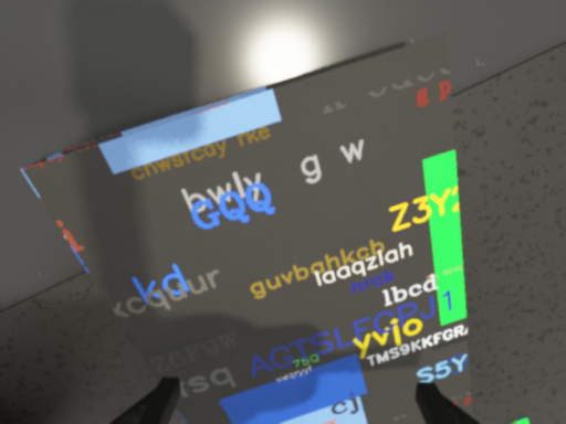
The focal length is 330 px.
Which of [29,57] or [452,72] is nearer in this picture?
[29,57]

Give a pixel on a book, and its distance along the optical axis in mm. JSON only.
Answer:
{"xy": [284, 243], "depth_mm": 120}

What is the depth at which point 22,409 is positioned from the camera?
0.161 metres

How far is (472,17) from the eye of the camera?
0.123 m

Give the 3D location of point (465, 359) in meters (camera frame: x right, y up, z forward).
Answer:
(0.088, -0.071, 0.159)

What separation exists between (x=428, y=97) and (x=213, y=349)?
0.122 m

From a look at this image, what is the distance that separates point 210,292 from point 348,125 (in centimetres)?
7.7

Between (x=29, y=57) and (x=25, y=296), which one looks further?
(x=25, y=296)

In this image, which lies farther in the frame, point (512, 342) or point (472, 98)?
point (512, 342)

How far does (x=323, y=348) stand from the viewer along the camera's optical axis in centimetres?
14.2

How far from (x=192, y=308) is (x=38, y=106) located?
8.9 centimetres

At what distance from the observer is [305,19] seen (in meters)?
0.116

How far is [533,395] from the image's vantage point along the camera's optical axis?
0.714ft

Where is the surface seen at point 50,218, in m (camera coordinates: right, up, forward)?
(-0.091, -0.002, 0.129)

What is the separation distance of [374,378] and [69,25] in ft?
0.600

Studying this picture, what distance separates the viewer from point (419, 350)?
15.2cm

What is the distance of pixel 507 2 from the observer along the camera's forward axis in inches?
4.86

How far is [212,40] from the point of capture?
0.374ft
